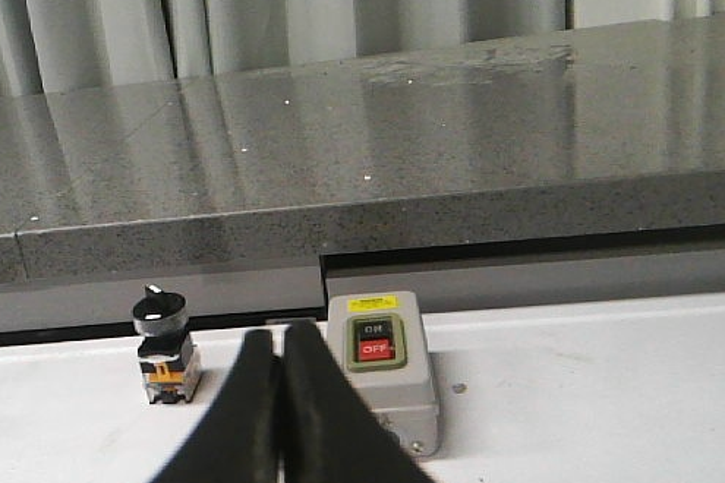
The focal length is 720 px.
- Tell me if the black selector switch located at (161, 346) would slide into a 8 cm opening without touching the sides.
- yes
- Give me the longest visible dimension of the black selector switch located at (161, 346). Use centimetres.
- 7 cm
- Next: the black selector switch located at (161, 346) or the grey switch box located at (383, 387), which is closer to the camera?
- the grey switch box
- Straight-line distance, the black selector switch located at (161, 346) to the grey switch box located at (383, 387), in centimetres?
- 15 cm
